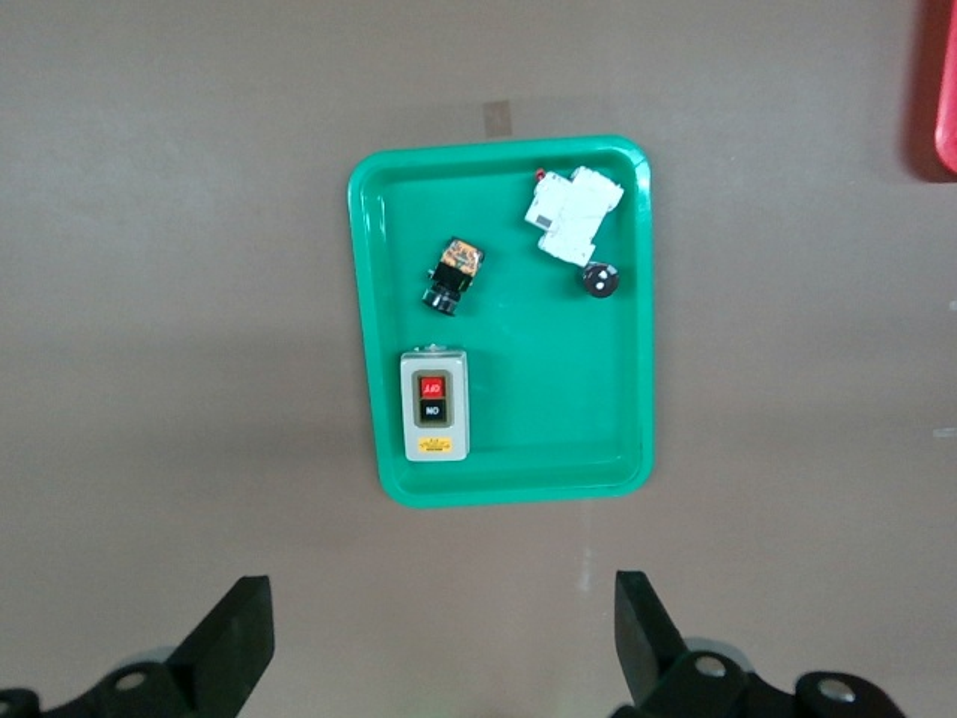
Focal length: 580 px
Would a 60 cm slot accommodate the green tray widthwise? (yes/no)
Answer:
yes
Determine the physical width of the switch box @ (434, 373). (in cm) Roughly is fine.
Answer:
6 cm
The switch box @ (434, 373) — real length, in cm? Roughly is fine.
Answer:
10 cm
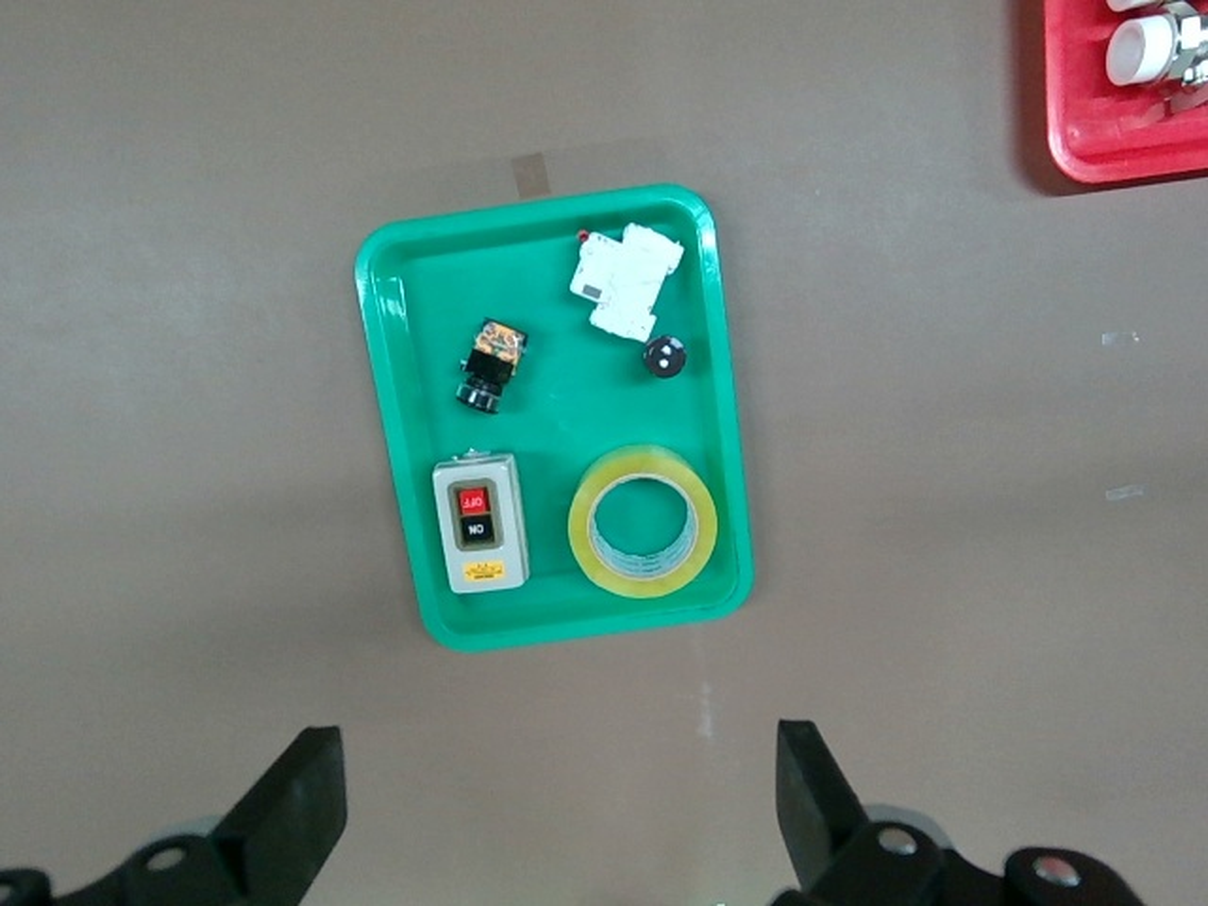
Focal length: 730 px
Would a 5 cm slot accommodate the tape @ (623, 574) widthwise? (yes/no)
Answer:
no
